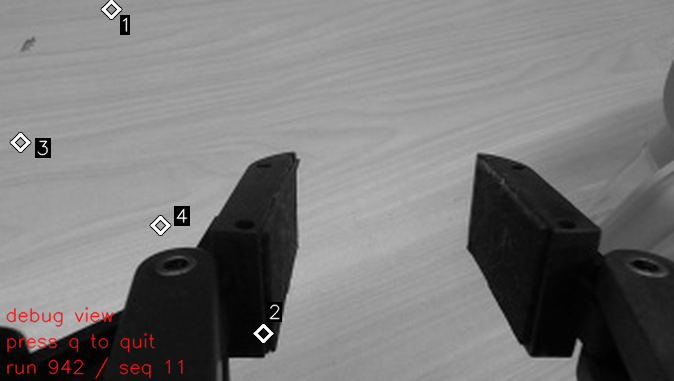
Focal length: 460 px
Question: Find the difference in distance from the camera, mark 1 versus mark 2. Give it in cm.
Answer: 24.0 cm

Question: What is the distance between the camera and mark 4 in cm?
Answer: 22.2 cm

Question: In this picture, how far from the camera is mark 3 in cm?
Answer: 24.4 cm

